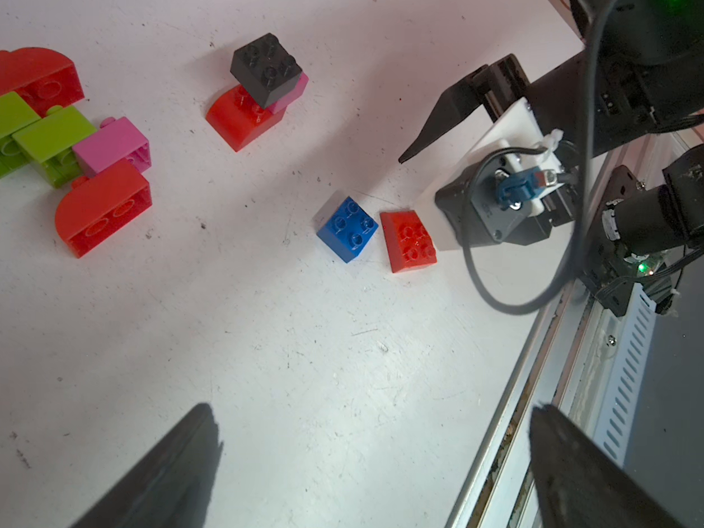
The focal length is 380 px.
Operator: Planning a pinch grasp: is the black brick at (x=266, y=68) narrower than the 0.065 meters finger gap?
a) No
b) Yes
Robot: b
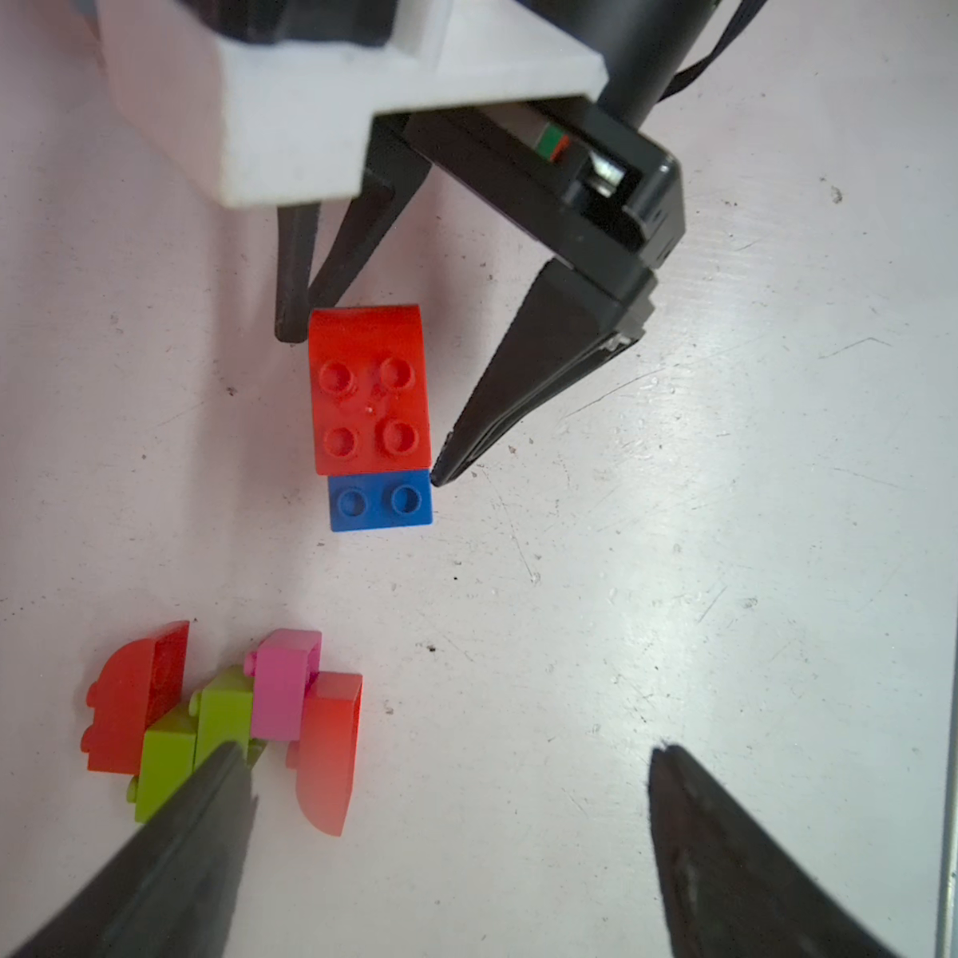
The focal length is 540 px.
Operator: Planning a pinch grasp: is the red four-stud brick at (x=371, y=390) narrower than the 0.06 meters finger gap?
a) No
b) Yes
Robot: b
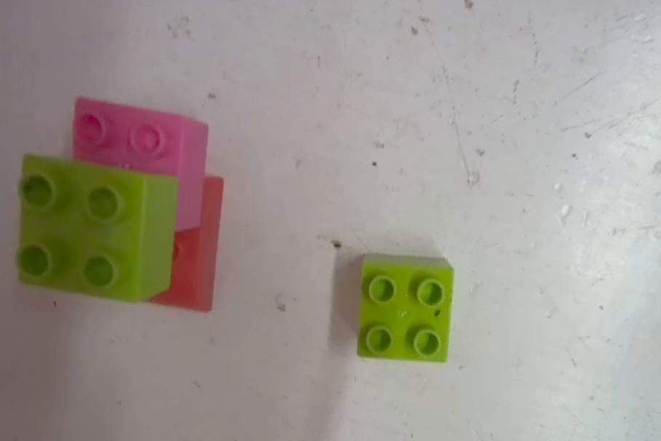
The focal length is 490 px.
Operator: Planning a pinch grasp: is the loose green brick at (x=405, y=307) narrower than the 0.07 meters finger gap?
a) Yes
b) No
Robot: a
